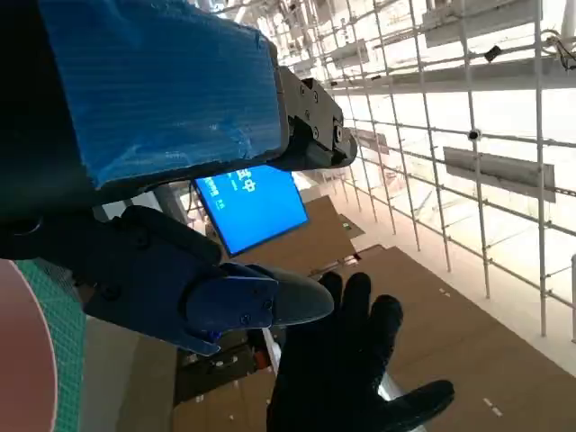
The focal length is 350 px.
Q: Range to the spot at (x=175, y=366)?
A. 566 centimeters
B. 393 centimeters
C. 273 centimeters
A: C.
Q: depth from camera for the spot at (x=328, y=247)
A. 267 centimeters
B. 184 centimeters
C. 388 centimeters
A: C.
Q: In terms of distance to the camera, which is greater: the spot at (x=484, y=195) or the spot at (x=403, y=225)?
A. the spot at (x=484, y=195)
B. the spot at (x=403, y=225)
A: B.
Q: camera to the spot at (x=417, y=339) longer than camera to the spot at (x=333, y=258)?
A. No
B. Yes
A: A.
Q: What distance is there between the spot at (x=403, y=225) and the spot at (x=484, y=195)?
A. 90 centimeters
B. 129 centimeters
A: B.
